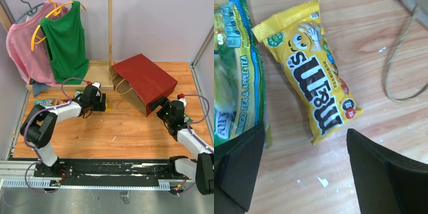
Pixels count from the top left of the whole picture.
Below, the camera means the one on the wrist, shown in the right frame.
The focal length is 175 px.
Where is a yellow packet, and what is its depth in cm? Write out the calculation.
Location: (312, 76)
Edge pixels: (282, 11), (342, 124)
Size in pixels = sqrt((342 - 282)^2 + (124 - 11)^2) = 128 px
Physical size: about 11.6 cm
Depth = focal length * physical size / size in pixels = 175 * 11.6 / 128 = 15.9 cm
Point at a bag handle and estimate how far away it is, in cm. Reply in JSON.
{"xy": [410, 62], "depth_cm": 19.7}
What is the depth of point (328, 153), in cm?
19.1
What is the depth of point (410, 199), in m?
0.061
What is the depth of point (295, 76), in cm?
15.0
